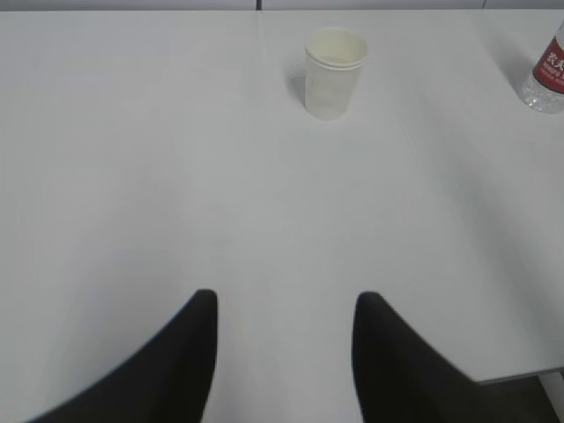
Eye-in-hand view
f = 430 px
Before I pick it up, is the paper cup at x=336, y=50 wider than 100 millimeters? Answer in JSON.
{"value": false}
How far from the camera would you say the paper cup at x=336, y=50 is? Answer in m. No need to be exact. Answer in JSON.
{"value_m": 0.51}
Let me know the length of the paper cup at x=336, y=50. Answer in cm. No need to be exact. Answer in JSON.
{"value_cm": 10}
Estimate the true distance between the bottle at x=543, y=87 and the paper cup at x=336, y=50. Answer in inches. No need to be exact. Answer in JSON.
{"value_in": 10}
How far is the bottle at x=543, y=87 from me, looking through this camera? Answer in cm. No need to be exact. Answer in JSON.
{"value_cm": 54}
